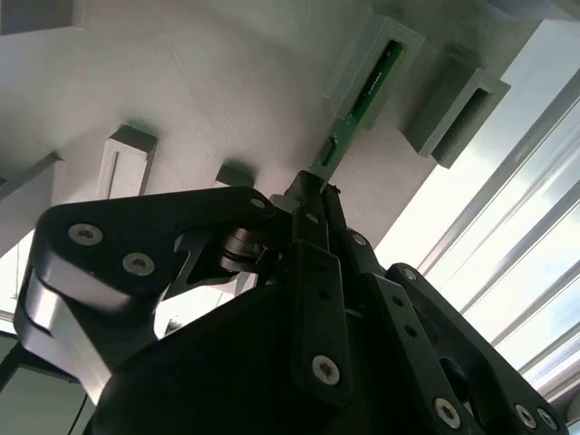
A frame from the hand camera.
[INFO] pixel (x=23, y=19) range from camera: 4 inches
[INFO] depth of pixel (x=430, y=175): 7 inches
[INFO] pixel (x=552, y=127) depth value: 6 inches
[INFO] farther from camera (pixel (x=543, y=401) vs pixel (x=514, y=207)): Pixel (x=514, y=207)
